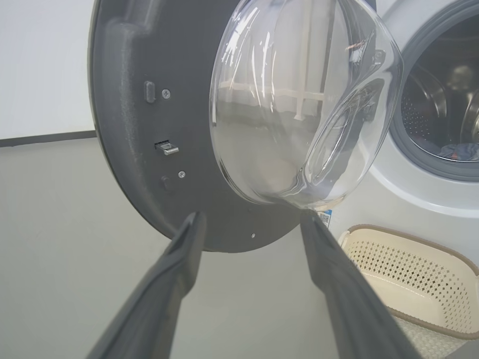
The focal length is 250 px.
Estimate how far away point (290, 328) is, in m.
0.508
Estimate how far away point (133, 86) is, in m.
0.181
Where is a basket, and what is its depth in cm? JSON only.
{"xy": [425, 279], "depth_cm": 55.9}
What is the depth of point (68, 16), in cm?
104.2
